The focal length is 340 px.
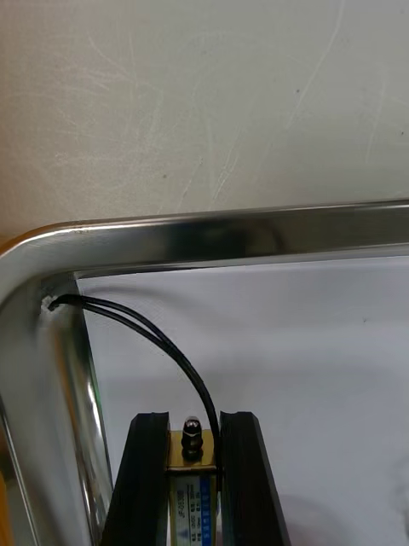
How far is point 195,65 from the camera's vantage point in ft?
0.331

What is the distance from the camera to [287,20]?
0.099m

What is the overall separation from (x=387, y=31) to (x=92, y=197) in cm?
10.5

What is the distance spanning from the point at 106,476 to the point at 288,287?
10.6 centimetres

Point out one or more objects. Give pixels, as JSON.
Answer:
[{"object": "black cable", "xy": [161, 341]}]

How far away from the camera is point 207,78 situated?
10.2cm

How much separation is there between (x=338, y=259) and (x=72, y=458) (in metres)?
0.121

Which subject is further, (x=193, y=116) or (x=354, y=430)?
(x=354, y=430)

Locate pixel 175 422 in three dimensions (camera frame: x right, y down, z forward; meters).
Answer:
(-0.008, 0.062, 0.131)

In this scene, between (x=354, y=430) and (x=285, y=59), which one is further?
(x=354, y=430)

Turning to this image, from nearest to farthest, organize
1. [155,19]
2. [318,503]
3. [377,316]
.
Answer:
[155,19], [377,316], [318,503]

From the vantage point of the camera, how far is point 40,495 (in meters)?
0.110

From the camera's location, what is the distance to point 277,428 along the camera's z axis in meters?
0.135

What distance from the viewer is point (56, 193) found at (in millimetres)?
109

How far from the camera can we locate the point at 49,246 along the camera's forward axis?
0.085 metres

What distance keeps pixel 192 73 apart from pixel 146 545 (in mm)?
118

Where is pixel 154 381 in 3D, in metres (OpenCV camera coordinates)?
(-0.016, 0.044, 0.126)

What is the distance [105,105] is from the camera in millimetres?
103
